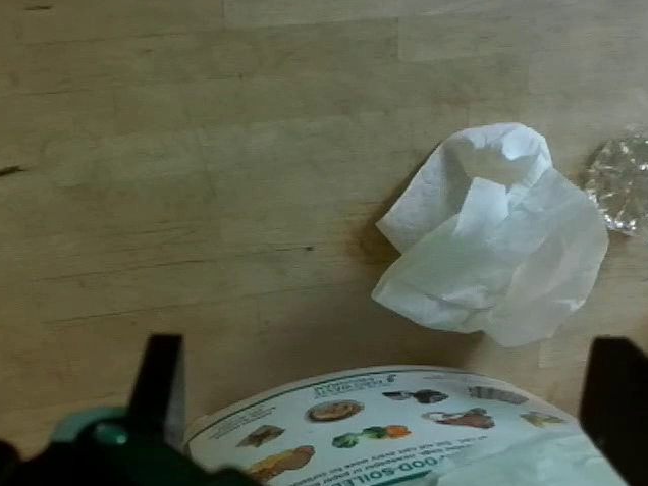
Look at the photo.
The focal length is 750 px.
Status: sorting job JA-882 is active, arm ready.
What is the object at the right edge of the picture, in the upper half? Crumpled shiny, see-through material
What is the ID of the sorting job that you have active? JA-882
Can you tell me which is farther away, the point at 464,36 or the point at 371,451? The point at 464,36
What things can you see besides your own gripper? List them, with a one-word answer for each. Table, paper, wrapper, sign
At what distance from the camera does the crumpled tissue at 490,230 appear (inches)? Roughly 15.5 in
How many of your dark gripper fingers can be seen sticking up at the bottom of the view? There are two gripper fingers in view.
